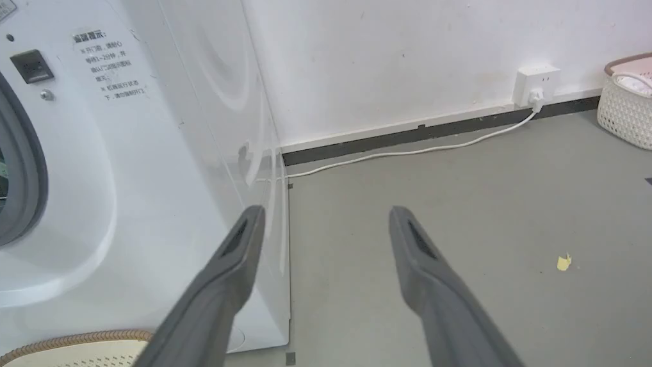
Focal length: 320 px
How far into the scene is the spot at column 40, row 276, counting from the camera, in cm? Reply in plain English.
The spot at column 40, row 276 has a depth from the camera of 35.5 cm.
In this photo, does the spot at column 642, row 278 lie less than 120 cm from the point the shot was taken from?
yes
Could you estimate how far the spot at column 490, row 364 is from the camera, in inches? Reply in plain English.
The spot at column 490, row 364 appears at a camera distance of 2.3 in.
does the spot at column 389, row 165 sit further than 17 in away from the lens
yes
